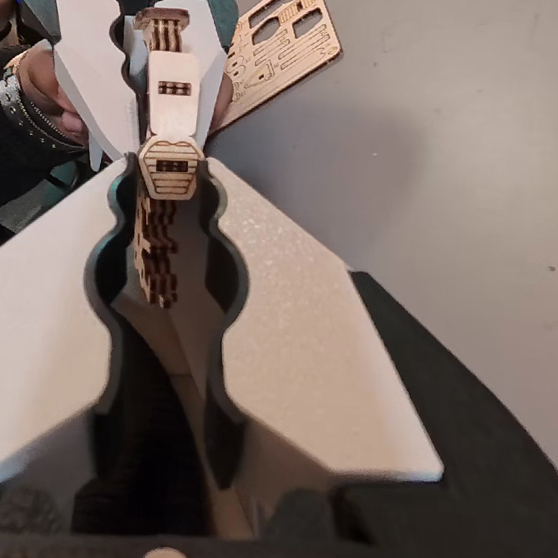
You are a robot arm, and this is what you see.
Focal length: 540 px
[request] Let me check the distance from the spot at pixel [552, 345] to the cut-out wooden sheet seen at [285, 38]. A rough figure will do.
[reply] Roughly 20 centimeters.
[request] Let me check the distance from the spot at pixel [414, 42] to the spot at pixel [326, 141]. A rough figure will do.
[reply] Roughly 5 centimeters.
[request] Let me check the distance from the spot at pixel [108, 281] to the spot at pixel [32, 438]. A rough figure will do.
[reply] Roughly 4 centimeters.
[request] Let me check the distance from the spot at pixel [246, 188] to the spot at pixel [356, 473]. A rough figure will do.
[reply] Roughly 6 centimeters.
